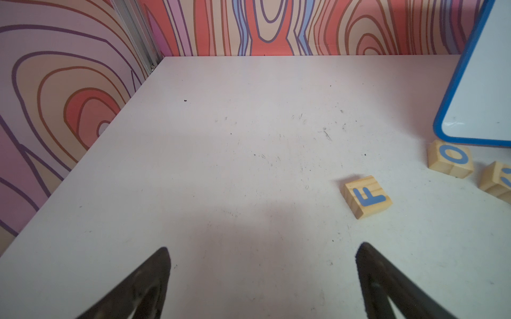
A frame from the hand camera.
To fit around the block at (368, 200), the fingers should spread 3.3 cm.
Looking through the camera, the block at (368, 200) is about 15.7 cm away.
